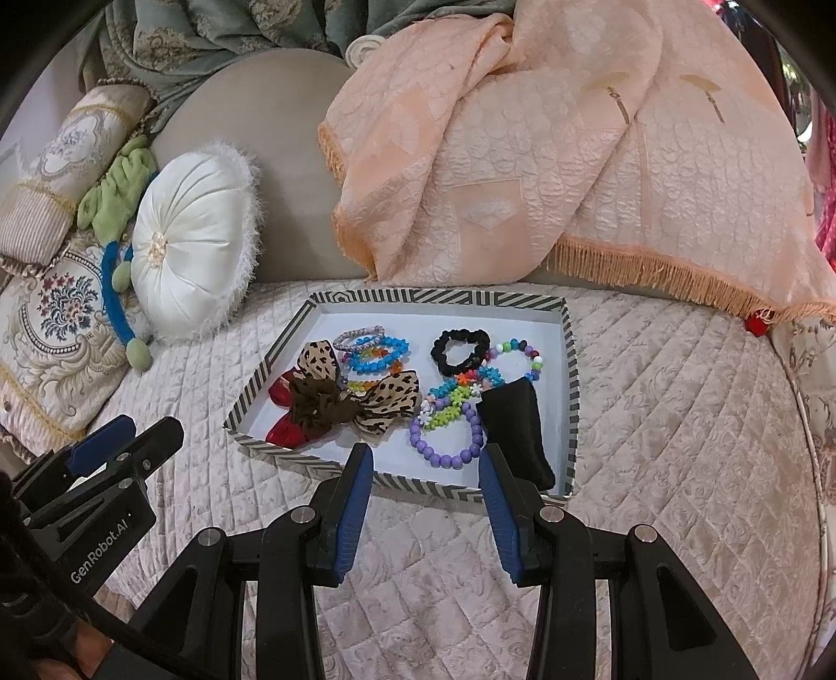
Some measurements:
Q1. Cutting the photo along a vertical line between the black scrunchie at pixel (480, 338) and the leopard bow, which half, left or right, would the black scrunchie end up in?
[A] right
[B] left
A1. [A]

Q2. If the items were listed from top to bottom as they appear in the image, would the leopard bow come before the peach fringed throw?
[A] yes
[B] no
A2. [B]

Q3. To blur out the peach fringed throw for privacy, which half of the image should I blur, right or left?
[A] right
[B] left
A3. [A]

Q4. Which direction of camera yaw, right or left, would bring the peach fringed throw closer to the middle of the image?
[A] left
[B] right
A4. [B]

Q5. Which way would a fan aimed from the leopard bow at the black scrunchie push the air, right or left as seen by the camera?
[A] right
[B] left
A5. [A]

